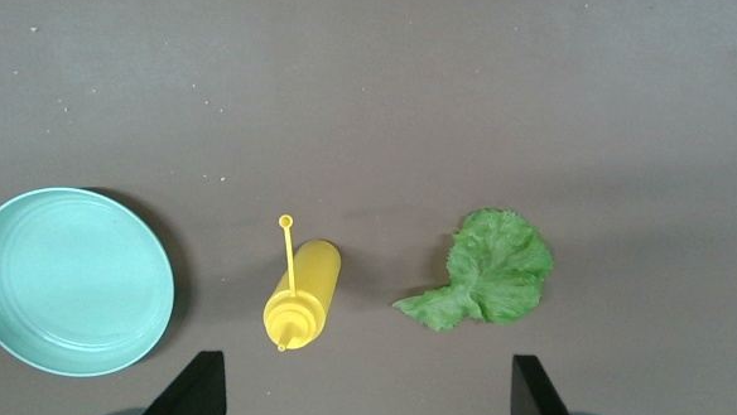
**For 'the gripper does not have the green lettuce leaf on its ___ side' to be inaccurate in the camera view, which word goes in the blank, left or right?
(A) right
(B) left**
(A)

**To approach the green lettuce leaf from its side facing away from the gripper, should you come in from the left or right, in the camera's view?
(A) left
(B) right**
(B)

